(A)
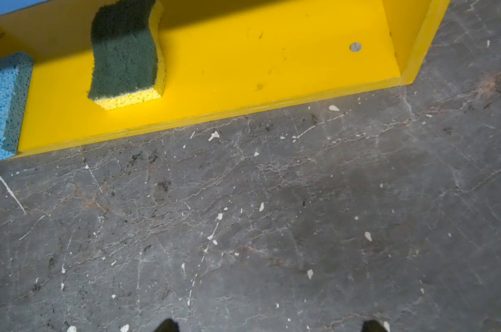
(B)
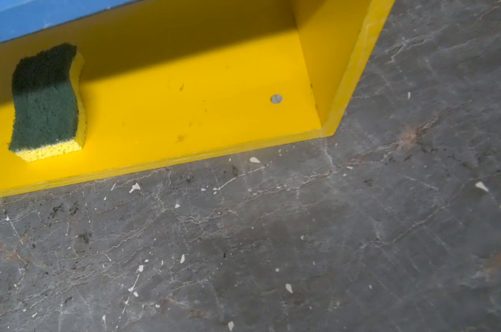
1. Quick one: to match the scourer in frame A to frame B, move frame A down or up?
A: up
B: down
B
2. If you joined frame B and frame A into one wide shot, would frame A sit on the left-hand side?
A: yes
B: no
A
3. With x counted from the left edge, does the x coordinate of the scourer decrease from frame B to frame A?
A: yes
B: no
B
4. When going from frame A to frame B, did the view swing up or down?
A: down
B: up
B
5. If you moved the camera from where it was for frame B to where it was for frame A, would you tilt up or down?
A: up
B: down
B
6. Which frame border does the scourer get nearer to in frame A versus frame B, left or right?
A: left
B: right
B
